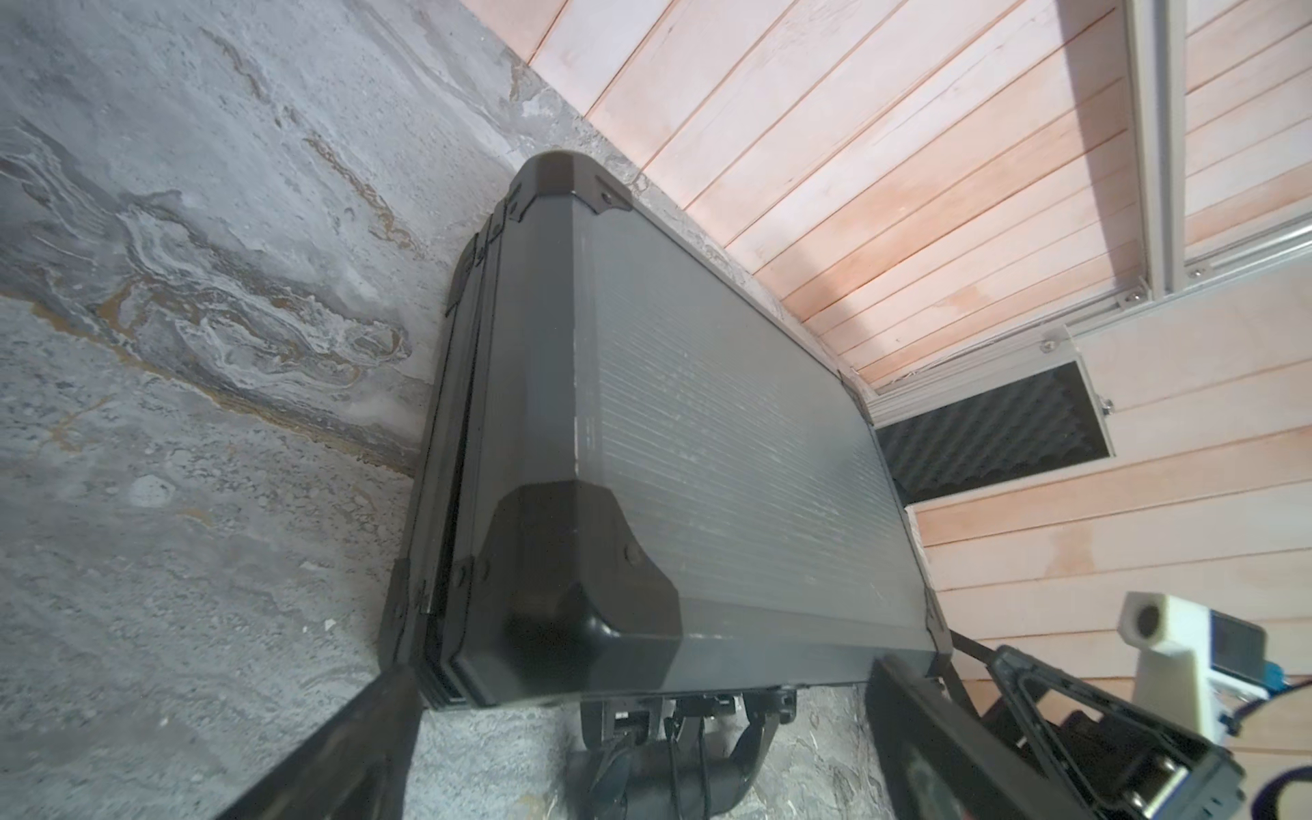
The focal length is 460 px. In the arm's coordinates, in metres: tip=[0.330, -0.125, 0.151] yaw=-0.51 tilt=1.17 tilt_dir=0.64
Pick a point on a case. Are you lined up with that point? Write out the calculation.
Case: pixel (709, 462)
Where the gripper would land if it went straight down: (565, 685)
Gap right in the picture ≈ 0.064 m
Gap up in the picture ≈ 0.077 m
Picture right, in the arm's axes = (cos(yaw), sin(yaw)) = (cos(-0.51), sin(-0.51)) = (0.873, -0.488)
Picture up, in the arm's axes = (-sin(yaw), cos(yaw)) = (0.488, 0.873)
Move = gap right × picture right + gap up × picture up = 0.064 × (0.873, -0.488) + 0.077 × (0.488, 0.873) = (0.093, 0.036) m
Target = tip + move = (0.330, -0.125) + (0.093, 0.036) = (0.423, -0.089) m
Length of the move = √(0.093² + 0.036²) = 0.100 m
Lined up (within 0.02 m)? 0.100 ≥ 0.02, so no
